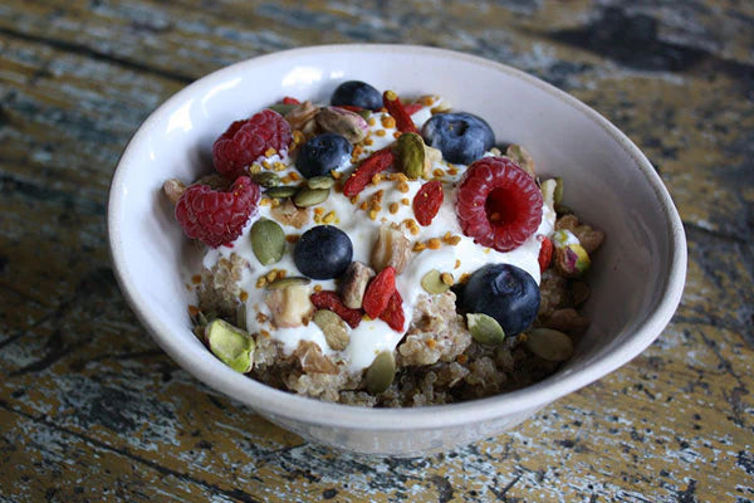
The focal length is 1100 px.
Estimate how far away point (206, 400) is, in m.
0.286
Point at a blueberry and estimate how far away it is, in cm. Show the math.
Position in the image: (459, 136)
Opposite edges: (421, 130), (494, 143)
Size in pixels = sqrt((494 - 421)**2 + (143 - 130)**2) = 74 px
Physical size ~ 1.9 cm
Distance = focal length * physical size / size in pixels = 1100 * 1.9 / 74 = 28.2 cm
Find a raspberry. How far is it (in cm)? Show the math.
Position in the image: (498, 204)
Opposite edges: (483, 157), (513, 248)
Size in pixels = sqrt((513 - 483)**2 + (248 - 157)**2) = 96 px
Physical size ~ 2.2 cm
Distance = focal length * physical size / size in pixels = 1100 * 2.2 / 96 = 25.2 cm
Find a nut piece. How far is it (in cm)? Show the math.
Position in the image: (343, 123)
Opposite edges: (317, 113), (366, 132)
Size in pixels = sqrt((366 - 317)**2 + (132 - 113)**2) = 53 px
Physical size ~ 1.3 cm
Distance = focal length * physical size / size in pixels = 1100 * 1.3 / 53 = 27.0 cm
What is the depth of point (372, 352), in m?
0.248
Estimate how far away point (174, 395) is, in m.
0.286
